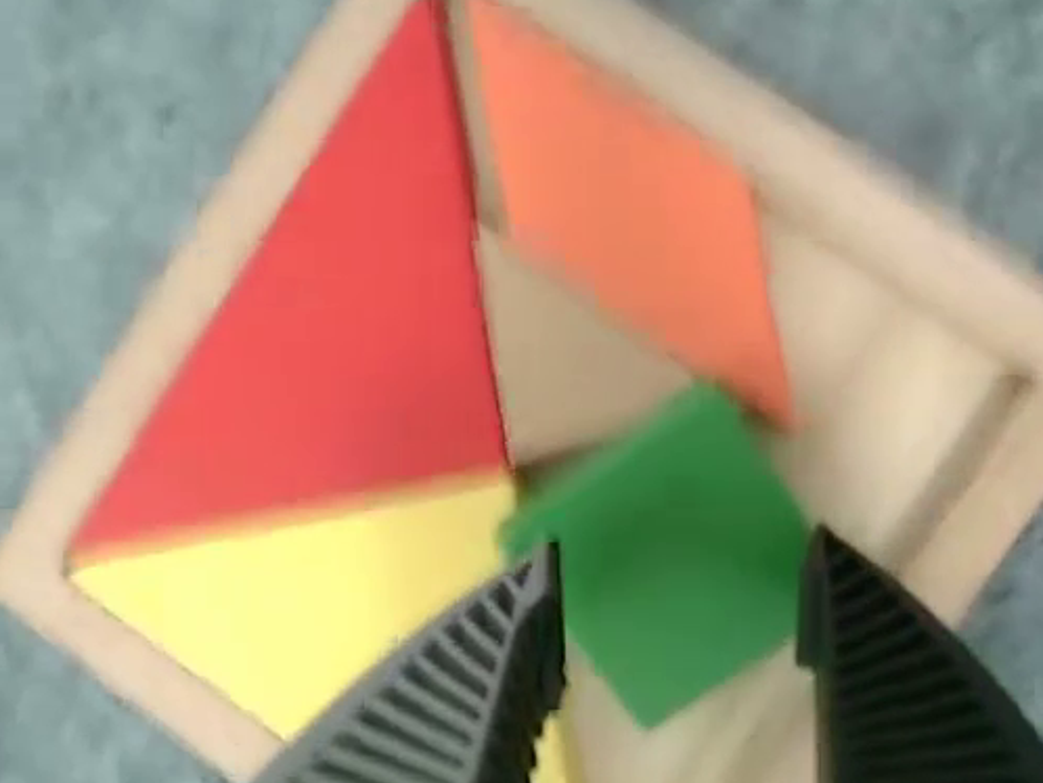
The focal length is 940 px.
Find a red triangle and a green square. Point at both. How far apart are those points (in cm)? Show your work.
Red triangle: at (338, 377), depth: about 13.7 cm
Green square: at (677, 526), depth: about 12.9 cm
Offset in the image plane: about 5.3 cm
Depth offset = 13.7 - 12.9 = 0.8 cm
Total distance = sqrt(offset in the image plane^2 + depth offset^2) = sqrt(5.3^2 + 0.8^2) = 5.4 cm
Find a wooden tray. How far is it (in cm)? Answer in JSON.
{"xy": [951, 384], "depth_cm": 13.3}
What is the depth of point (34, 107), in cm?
15.1
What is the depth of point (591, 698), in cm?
13.8
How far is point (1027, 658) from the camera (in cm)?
13.4
